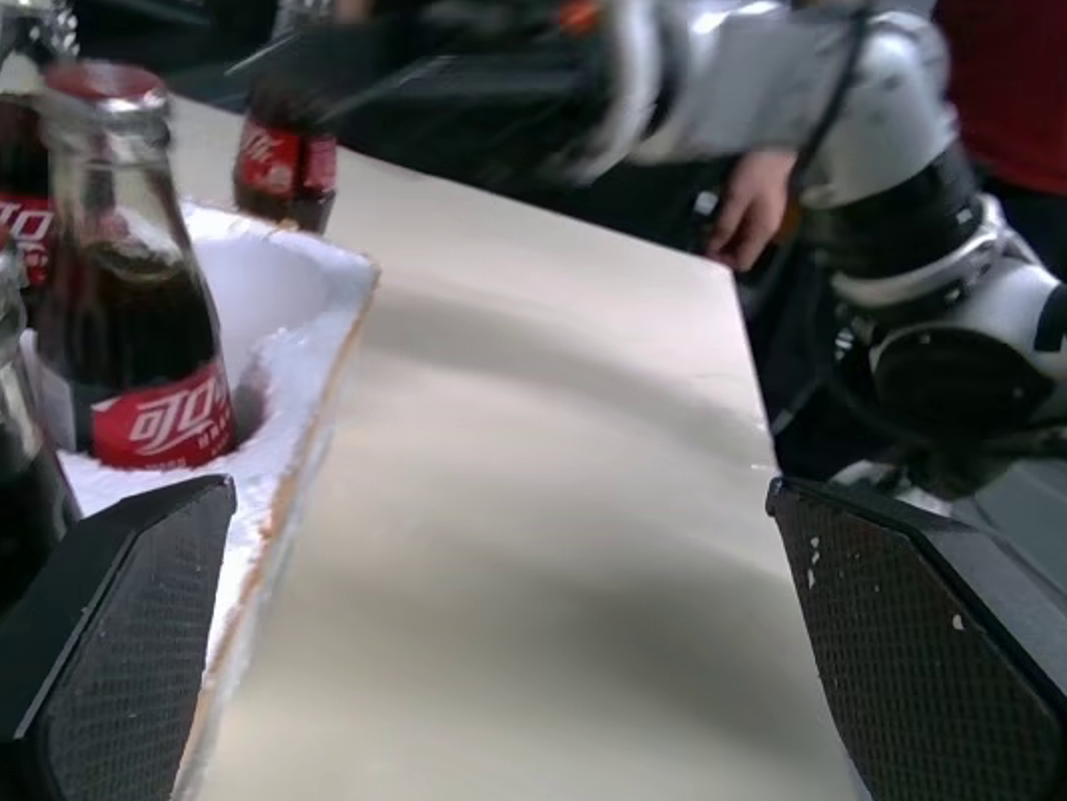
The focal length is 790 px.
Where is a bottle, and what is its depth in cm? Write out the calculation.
Position in the image: (126, 378)
Edges: (81, 63), (143, 468)
Apparent span = sqrt((143 - 81)^2 + (468 - 63)^2) = 410 px
Real span: about 10.1 cm
Depth = focal length * real span / apparent span = 790 * 10.1 / 410 = 19.5 cm
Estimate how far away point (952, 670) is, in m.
0.067
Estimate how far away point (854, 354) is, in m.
0.356
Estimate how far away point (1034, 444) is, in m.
0.329
